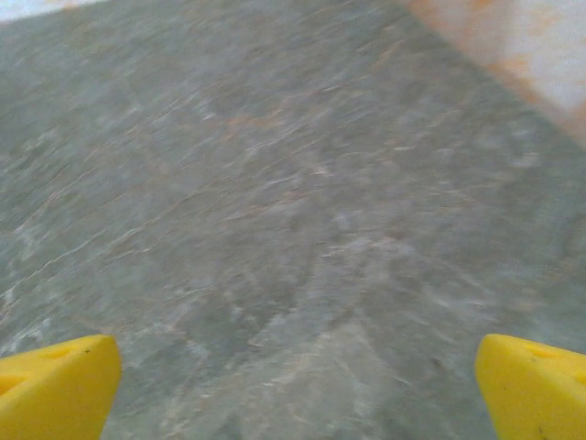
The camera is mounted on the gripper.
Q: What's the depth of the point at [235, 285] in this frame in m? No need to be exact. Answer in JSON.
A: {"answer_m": 0.19}
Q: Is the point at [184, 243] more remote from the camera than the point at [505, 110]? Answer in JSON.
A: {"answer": false}
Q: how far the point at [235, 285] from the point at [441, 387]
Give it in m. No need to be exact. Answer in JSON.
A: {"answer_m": 0.11}
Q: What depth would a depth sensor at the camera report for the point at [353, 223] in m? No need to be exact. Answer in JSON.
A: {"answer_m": 0.21}
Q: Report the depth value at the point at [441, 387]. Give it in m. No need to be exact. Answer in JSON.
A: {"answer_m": 0.16}
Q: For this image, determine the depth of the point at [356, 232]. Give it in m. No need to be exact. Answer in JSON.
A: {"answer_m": 0.21}
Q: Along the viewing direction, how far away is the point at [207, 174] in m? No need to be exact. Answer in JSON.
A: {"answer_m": 0.24}
